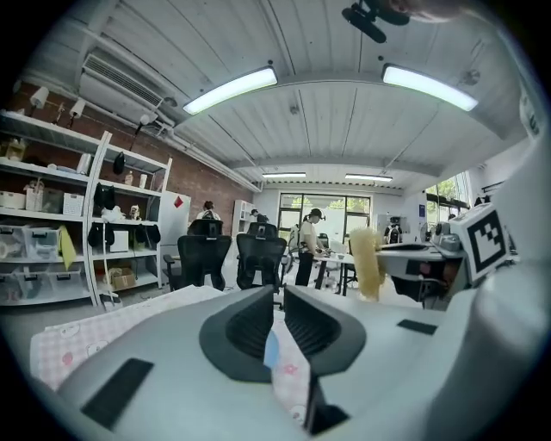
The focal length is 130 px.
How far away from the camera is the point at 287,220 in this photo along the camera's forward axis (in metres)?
4.19

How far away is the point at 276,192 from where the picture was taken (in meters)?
4.29

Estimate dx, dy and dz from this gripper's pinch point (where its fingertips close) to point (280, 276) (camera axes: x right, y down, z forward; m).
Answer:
(0.056, 0.640, 1.441)

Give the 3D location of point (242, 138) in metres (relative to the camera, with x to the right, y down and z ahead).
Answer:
(-0.660, -1.684, 2.316)

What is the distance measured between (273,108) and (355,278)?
11.567 ft

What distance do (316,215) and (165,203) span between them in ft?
7.60

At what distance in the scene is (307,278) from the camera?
1967 millimetres

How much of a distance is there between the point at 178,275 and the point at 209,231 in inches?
33.97

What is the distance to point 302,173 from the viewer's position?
299.4 cm

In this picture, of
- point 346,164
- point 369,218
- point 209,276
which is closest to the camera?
point 209,276

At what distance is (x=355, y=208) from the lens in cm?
368.0

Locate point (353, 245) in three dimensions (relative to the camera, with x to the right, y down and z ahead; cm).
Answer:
(10.5, 3.2, 15.8)

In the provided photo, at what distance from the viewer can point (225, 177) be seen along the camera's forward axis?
357.7 cm

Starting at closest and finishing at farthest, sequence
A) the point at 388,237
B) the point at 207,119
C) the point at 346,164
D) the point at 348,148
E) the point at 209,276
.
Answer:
the point at 209,276, the point at 207,119, the point at 348,148, the point at 346,164, the point at 388,237

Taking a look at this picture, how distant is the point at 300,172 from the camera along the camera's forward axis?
118.39 inches

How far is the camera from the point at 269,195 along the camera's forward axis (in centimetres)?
436.3

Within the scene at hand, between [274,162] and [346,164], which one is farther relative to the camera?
[274,162]

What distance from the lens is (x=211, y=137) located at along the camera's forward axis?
7.429 feet

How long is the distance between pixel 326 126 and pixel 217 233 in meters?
2.25

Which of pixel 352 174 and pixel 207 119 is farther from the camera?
pixel 352 174

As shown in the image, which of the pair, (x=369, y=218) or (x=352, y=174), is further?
(x=369, y=218)

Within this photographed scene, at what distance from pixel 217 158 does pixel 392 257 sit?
3.93 meters

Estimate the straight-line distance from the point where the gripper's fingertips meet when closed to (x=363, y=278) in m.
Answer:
0.12

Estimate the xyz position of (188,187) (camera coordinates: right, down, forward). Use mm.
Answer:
(-1884, -744, 2463)

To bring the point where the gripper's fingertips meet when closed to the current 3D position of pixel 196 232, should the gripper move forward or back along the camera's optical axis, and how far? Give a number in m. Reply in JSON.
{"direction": "forward", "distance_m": 0.894}

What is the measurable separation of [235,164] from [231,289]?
3113 mm

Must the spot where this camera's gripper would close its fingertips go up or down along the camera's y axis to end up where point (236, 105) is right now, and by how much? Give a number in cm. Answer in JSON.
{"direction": "up", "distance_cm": 175.5}
